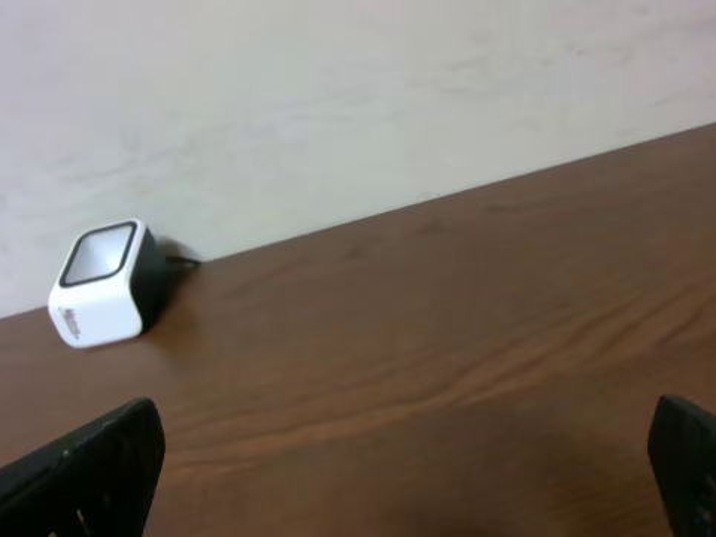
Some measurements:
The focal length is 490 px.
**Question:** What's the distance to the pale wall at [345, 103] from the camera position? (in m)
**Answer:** Estimated at 0.547 meters.

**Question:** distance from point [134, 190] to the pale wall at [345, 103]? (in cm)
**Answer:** Straight line: 26.4 centimeters.

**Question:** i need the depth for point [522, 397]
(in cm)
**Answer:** It's about 30.1 centimeters away.

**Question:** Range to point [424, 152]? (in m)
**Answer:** Looks like 0.579 meters.

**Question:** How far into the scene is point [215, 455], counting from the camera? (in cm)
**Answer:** Around 33.8 centimeters.

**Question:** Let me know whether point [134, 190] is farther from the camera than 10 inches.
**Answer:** Yep.

